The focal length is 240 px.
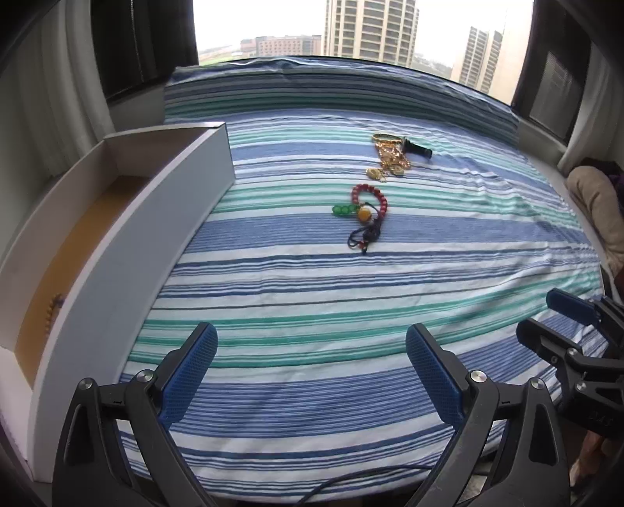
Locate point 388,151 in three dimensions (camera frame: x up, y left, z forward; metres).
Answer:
(0.207, -0.153, 0.415)

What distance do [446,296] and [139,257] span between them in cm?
33.4

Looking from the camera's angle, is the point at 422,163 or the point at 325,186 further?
the point at 422,163

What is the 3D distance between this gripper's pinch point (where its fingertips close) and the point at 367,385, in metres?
0.113

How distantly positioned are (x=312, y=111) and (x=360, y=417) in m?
0.635

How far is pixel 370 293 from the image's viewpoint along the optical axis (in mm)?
247

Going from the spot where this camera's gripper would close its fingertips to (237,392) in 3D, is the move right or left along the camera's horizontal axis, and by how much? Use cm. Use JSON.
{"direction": "left", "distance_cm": 6.3}

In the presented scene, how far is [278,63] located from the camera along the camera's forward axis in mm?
483

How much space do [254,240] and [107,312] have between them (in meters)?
0.187

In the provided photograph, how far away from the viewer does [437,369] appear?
0.251ft

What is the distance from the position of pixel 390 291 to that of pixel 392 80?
60.8 cm

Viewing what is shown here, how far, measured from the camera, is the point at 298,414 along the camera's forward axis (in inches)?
6.82

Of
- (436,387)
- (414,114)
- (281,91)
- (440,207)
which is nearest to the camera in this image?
(436,387)

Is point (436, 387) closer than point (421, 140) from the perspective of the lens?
Yes

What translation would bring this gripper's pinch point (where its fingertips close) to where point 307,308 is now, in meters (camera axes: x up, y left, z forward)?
(-0.015, 0.002, 0.105)

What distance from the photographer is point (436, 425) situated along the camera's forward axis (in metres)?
0.162

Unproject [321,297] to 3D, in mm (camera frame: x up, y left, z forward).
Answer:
(-40, -12, 242)

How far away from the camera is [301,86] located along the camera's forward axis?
0.518 m

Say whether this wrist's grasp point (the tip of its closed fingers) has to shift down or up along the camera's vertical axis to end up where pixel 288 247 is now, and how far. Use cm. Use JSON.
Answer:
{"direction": "up", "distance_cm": 4.7}

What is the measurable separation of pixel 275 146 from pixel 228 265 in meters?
0.274

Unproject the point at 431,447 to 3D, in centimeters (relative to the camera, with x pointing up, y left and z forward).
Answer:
(-17.5, -11.3, 14.8)

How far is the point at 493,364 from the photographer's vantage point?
191 mm

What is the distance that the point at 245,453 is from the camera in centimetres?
14.8

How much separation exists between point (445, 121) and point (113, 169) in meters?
0.898

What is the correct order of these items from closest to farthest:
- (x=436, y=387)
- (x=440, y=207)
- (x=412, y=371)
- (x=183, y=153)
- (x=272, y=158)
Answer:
1. (x=436, y=387)
2. (x=412, y=371)
3. (x=183, y=153)
4. (x=440, y=207)
5. (x=272, y=158)

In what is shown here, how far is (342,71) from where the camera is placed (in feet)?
1.629

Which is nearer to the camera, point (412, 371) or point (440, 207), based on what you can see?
point (412, 371)
